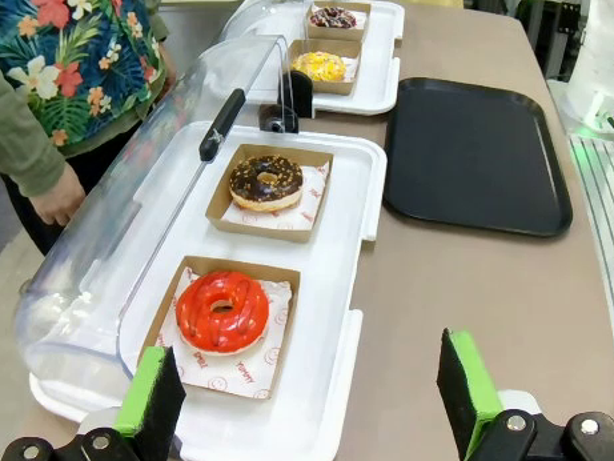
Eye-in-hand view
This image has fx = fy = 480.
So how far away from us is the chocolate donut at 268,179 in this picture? 60.1 centimeters
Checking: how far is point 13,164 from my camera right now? 56.2 centimeters
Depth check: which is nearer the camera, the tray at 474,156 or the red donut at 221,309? the red donut
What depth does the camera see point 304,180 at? 62.8 centimeters
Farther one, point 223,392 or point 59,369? point 223,392
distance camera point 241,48 56.1 centimeters
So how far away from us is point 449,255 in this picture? 55.2 centimeters
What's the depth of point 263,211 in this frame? 58.1 centimeters
